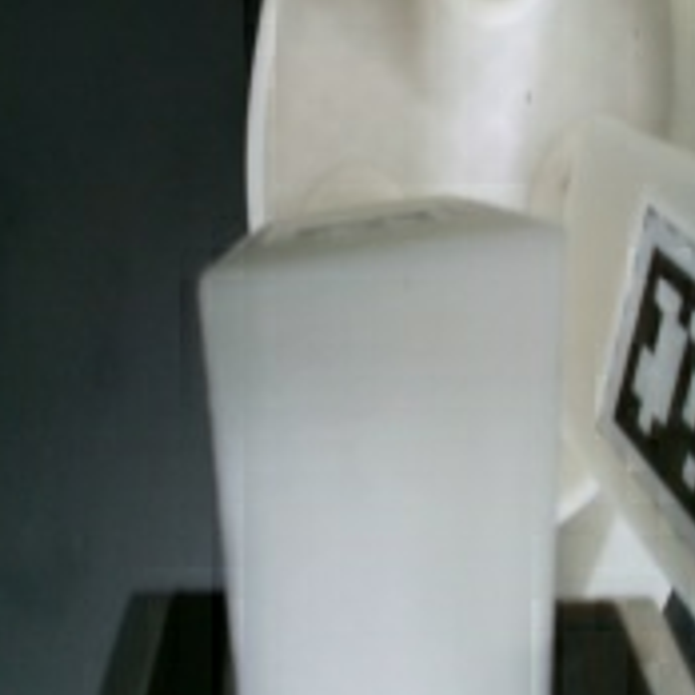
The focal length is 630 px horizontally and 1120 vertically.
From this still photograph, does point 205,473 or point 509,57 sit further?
point 205,473

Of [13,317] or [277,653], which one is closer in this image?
[277,653]

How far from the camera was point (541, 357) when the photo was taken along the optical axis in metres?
0.071

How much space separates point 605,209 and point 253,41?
0.079m

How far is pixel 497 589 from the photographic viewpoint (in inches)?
2.97

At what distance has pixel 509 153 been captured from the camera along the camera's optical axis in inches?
5.77

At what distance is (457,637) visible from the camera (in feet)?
0.249

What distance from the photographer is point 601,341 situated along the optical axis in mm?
118

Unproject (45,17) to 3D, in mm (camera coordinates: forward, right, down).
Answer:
(138, -67, -41)

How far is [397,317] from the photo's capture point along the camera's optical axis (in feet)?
0.229

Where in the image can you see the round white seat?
(453, 105)

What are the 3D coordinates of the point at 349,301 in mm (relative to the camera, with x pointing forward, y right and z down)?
(69, 0, -3)

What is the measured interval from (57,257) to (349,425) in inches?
4.18

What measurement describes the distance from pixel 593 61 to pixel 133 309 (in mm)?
114

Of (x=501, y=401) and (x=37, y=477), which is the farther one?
(x=37, y=477)

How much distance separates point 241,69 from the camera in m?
0.145

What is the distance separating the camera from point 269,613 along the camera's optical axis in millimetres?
75
